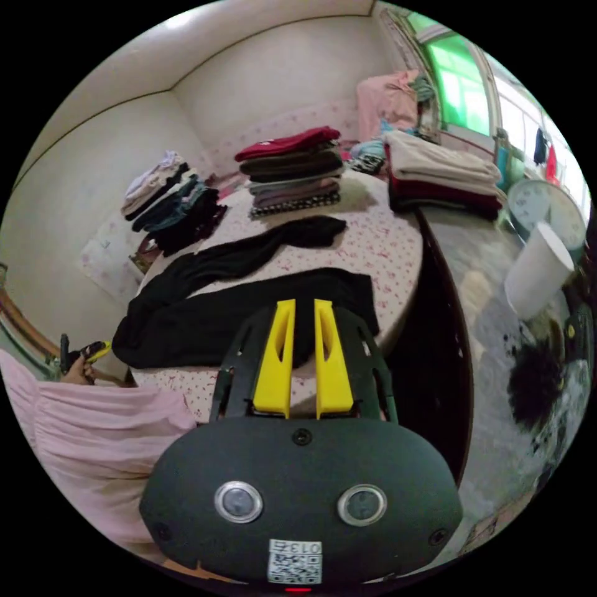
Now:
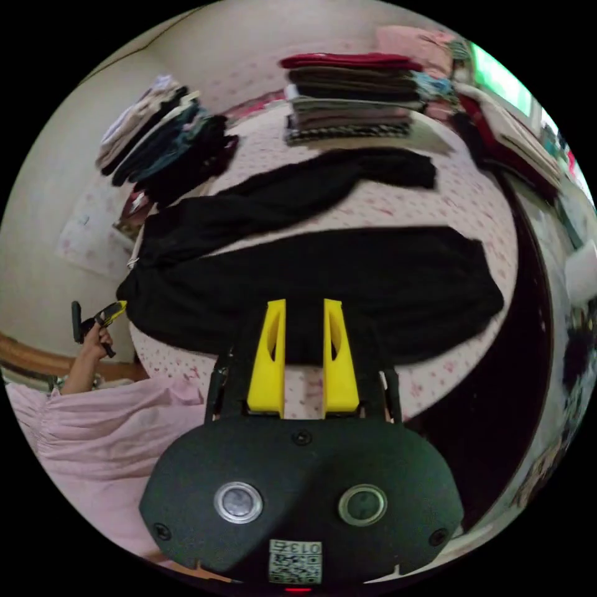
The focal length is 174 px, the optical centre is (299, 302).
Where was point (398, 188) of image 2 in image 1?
[302, 249]
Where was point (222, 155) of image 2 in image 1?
[209, 223]
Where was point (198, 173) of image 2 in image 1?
[192, 235]
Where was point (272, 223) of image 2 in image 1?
[219, 278]
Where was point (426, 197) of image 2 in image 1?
[320, 253]
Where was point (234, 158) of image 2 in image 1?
[218, 226]
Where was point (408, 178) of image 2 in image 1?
[309, 240]
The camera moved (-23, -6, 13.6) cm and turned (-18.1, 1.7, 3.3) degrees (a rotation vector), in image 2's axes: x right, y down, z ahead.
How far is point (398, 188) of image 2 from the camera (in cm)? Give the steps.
Match in image 1: (302, 249)
Lens distortion: too large to triangulate
Depth by eye: about 29.0 cm
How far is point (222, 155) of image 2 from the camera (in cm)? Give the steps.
Match in image 1: (209, 223)
Lens distortion: too large to triangulate
Depth by eye: about 46.2 cm
